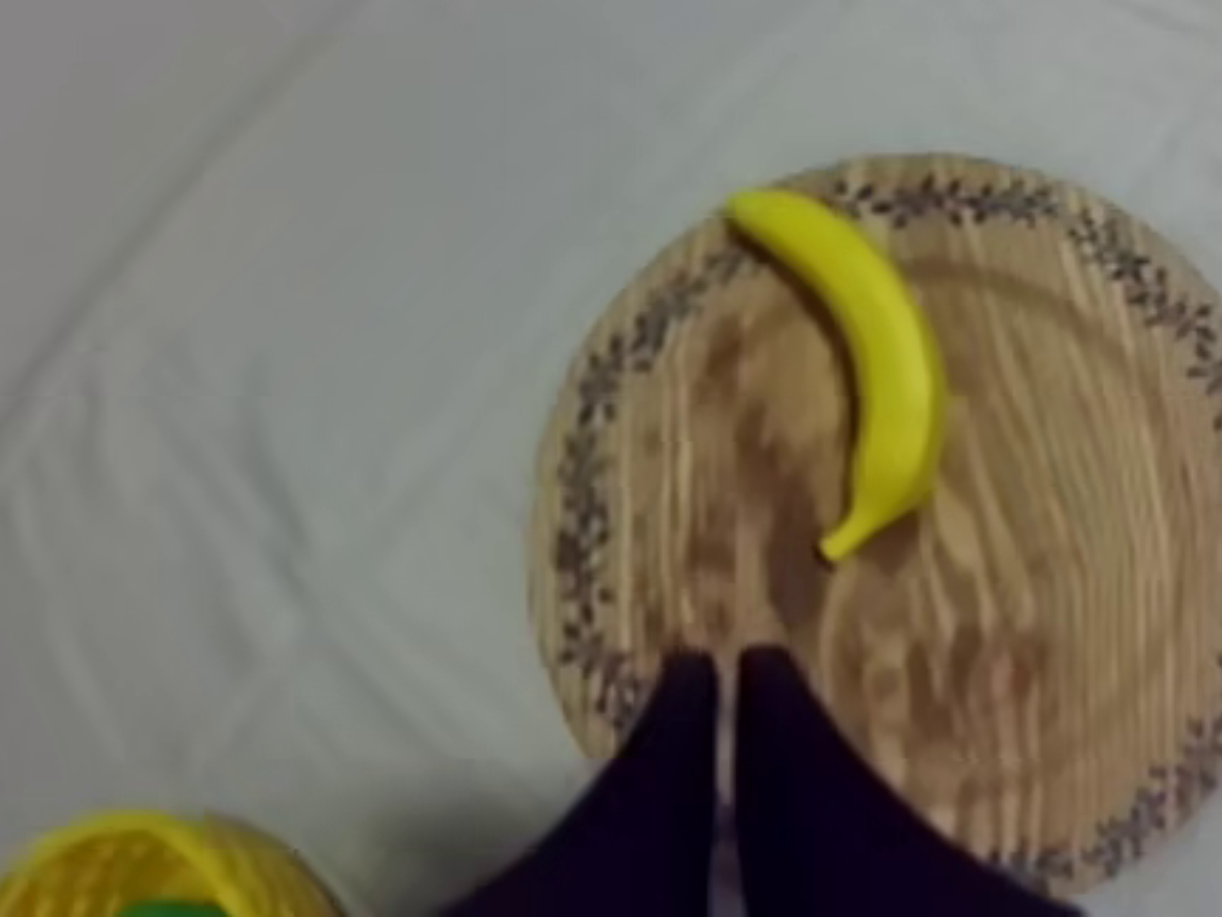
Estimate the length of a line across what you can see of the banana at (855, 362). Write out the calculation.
Real span ≈ 14.3 cm
Endpoints: (810, 199), (897, 515)
Span in the image = √((897 - 810)² + (515 - 199)²) = 328 px
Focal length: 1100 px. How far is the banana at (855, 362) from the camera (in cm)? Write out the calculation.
Distance = focal length × real span / span in the image = 1100 × 14.3 / 328 = 48.0 cm
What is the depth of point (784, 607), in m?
0.44
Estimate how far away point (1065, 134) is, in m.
0.48
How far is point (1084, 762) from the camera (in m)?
0.40
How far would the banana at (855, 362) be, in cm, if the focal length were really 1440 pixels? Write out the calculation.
Distance = focal length × real span / span in the image = 1440 × 14.3 / 328 = 62.8 cm
